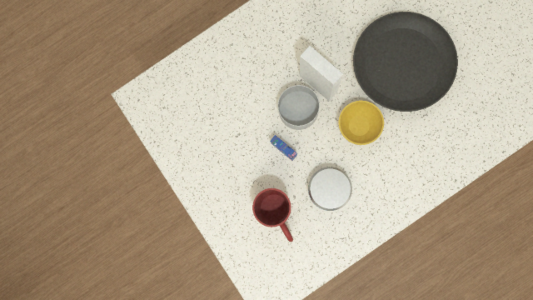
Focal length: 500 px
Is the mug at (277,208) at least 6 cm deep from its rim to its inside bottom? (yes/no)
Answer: Yes.
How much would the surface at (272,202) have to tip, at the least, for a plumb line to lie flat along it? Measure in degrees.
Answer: 90°.
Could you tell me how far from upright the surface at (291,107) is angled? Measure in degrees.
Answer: 90°.
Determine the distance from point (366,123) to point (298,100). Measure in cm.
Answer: 15 cm.
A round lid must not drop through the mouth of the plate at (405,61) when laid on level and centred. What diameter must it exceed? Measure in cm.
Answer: 20 cm.
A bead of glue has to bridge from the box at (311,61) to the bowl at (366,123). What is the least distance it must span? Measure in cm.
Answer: 3 cm.
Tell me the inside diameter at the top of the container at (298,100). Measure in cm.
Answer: 8 cm.
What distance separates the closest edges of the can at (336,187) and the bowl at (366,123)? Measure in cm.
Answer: 6 cm.
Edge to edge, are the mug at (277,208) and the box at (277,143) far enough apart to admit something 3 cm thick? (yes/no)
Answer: Yes.
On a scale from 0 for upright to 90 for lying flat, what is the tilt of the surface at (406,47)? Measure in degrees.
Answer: 90°.
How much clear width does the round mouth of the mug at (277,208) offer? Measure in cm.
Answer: 6 cm.
